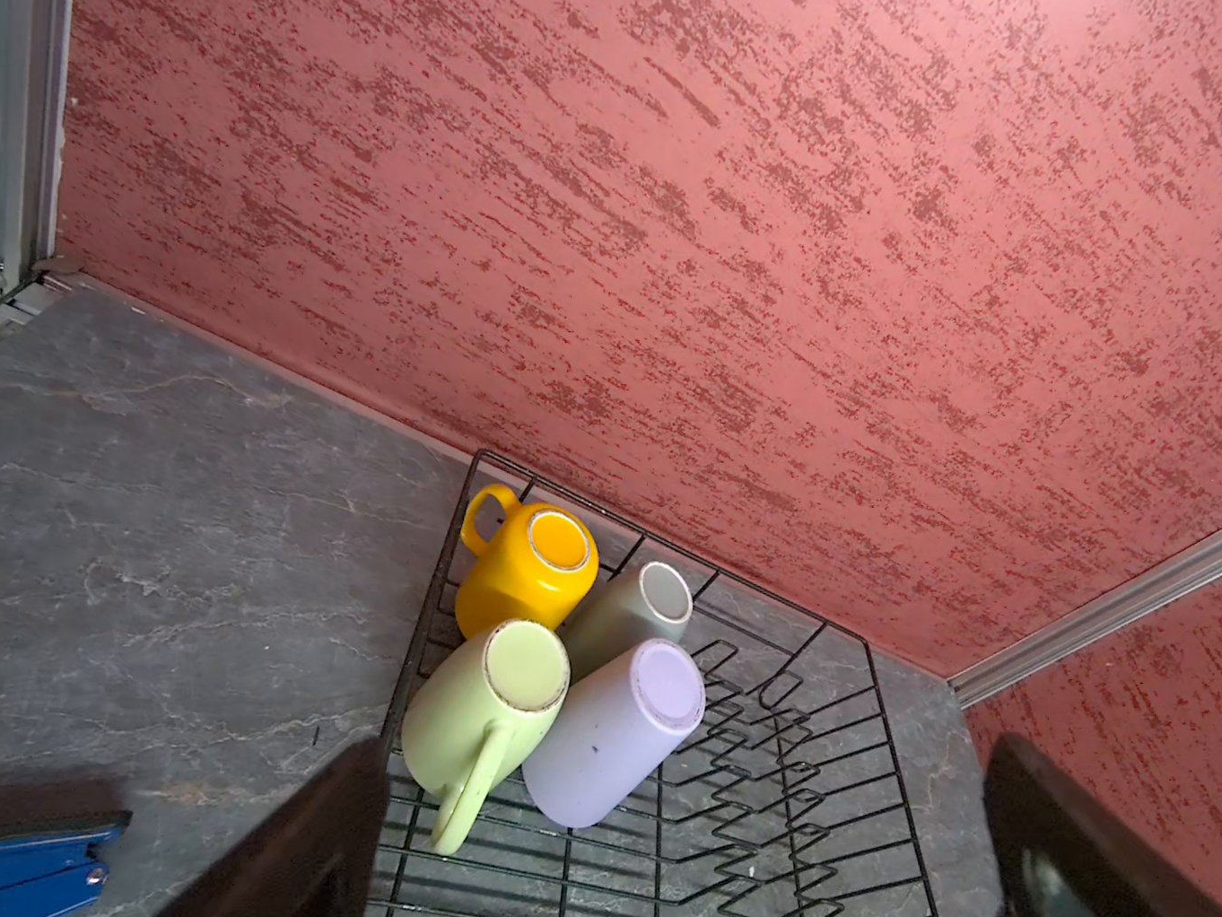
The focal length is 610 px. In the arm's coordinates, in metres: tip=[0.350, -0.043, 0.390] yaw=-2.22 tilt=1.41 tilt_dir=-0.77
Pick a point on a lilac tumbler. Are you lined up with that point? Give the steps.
Lilac tumbler: pixel (634, 708)
Spot straight below the gripper: below the picture
Error right in the picture ≈ 0.136 m
Error up in the picture ≈ 0.152 m
Picture right, in the arm's axes = (cos(yaw), sin(yaw)) = (cos(-2.22), sin(-2.22)) = (-0.605, -0.797)
Picture up, in the arm's axes = (-sin(yaw), cos(yaw)) = (0.797, -0.605)
Move = error right * picture right + error up * picture up = 0.136 * (-0.605, -0.797) + 0.152 * (0.797, -0.605) = (0.039, -0.200) m
Target = tip + move = (0.350, -0.043) + (0.039, -0.200) = (0.389, -0.243) m
Distance to move = sqrt(0.039^2 + (-0.200)^2) = 0.204 m
Lined up (within 0.02 m)? 0.204 >= 0.02, so no
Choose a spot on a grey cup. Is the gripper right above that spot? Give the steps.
Grey cup: pixel (641, 606)
Spot straight below the gripper: below the picture
Error right in the picture ≈ 0.150 m
Error up in the picture ≈ 0.242 m
Picture right, in the arm's axes = (cos(yaw), sin(yaw)) = (cos(-2.22), sin(-2.22)) = (-0.605, -0.797)
Picture up, in the arm's axes = (-sin(yaw), cos(yaw)) = (0.797, -0.605)
Move = error right * picture right + error up * picture up = 0.150 * (-0.605, -0.797) + 0.242 * (0.797, -0.605) = (0.102, -0.266) m
Target = tip + move = (0.350, -0.043) + (0.102, -0.266) = (0.452, -0.309) m
Distance to move = sqrt(0.102^2 + (-0.266)^2) = 0.285 m
Lined up (within 0.02 m)? 0.285 >= 0.02, so no
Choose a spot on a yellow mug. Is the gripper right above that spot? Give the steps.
Yellow mug: pixel (533, 573)
Spot straight below the gripper: below the picture
Error right in the picture ≈ 0.064 m
Error up in the picture ≈ 0.235 m
Picture right, in the arm's axes = (cos(yaw), sin(yaw)) = (cos(-2.22), sin(-2.22)) = (-0.605, -0.797)
Picture up, in the arm's axes = (-sin(yaw), cos(yaw)) = (0.797, -0.605)
Move = error right * picture right + error up * picture up = 0.064 * (-0.605, -0.797) + 0.235 * (0.797, -0.605) = (0.149, -0.193) m
Target = tip + move = (0.350, -0.043) + (0.149, -0.193) = (0.499, -0.236) m
Distance to move = sqrt(0.149^2 + (-0.193)^2) = 0.244 m
Lined up (within 0.02 m)? 0.244 >= 0.02, so no
